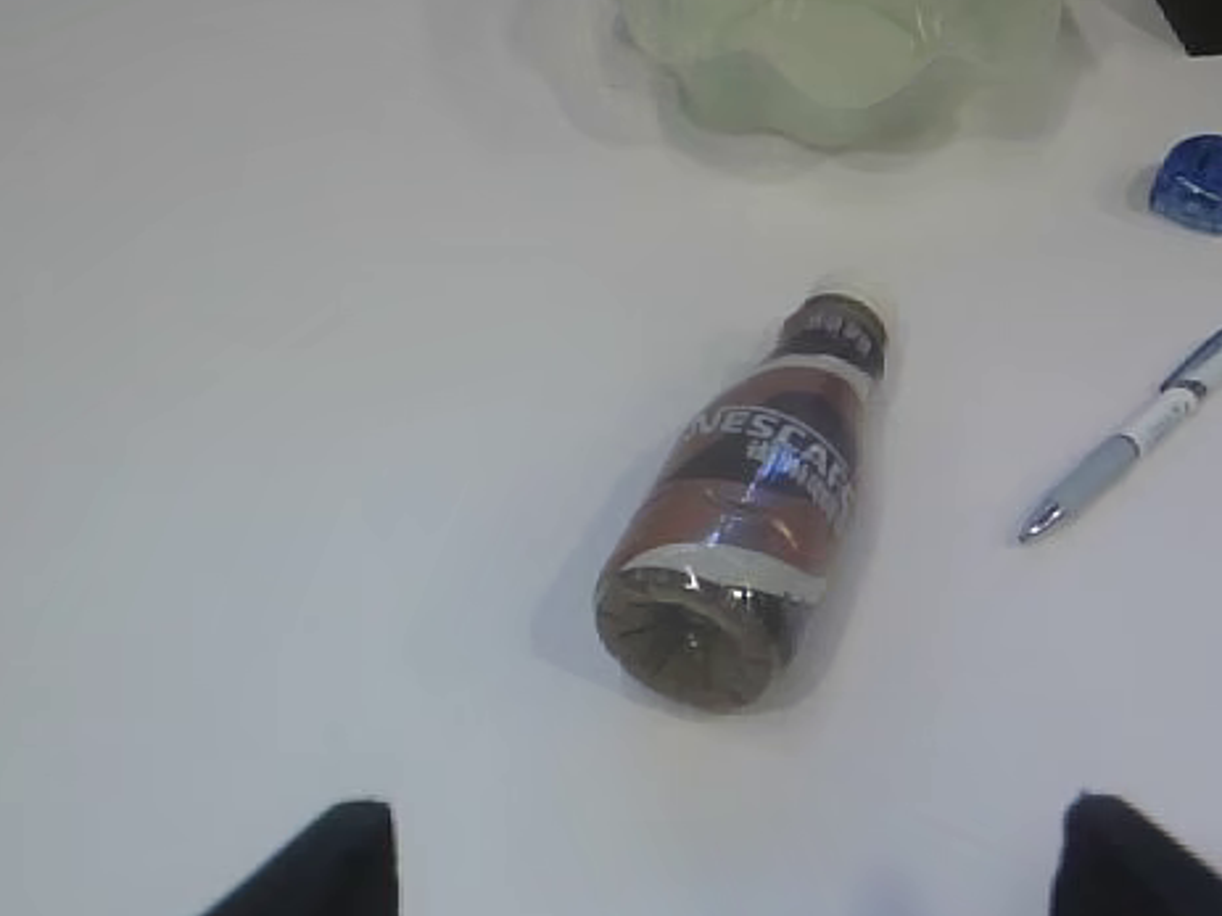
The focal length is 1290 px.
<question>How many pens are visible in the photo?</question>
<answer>One pen.</answer>
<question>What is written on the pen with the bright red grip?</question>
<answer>The pen's grip is grey, not red.</answer>
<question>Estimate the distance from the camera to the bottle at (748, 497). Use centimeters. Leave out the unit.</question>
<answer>34.8</answer>
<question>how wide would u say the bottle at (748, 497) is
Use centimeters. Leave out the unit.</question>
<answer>5.5</answer>
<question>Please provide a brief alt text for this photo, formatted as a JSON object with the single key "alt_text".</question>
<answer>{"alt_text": "A Nescafé bottle lying on a white surface, with a pen, a blue object and a pale green wavy-edged item nearby."}</answer>
